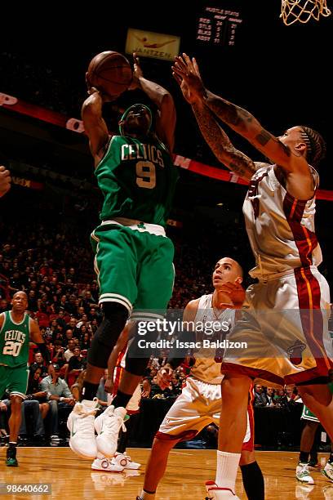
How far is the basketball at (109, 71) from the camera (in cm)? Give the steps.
Edges: (85, 74), (133, 74)
True size ≈ 31.3 cm
Size in pixels = 133 − 85 = 48 px
Focal length ≈ 640 px
Distance = focal length × true size / size in pixels = 640 × 31.3 / 48 = 417.3 cm
